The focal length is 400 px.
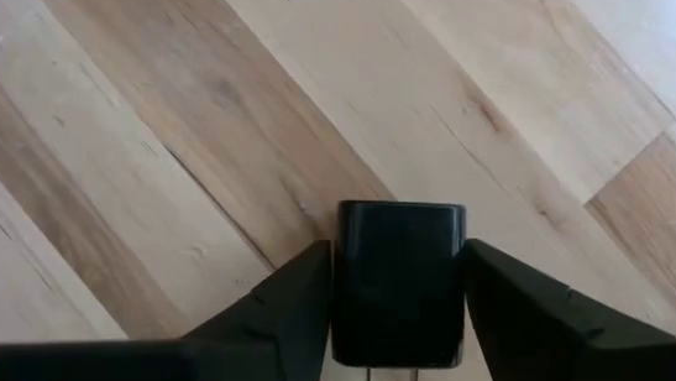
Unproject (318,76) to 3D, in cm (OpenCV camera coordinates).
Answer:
(-0.6, -3.7, 13.0)

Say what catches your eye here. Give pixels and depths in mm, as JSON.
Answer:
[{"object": "black block", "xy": [398, 281], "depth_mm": 96}]

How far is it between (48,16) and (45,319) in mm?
96

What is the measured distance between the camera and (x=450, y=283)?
0.096 m

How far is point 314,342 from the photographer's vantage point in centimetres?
8.3

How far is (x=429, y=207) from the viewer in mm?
98

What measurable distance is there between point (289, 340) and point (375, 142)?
0.247 feet

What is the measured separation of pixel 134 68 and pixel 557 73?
0.452 ft

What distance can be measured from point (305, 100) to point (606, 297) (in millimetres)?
114

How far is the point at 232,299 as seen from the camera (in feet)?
0.413

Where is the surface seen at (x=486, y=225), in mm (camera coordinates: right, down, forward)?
(47, 11, 123)

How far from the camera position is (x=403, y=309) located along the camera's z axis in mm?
96

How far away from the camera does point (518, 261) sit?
87 mm

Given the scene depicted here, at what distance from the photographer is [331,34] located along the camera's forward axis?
0.130m

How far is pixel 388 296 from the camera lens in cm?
9.6

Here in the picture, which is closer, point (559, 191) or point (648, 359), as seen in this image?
point (648, 359)
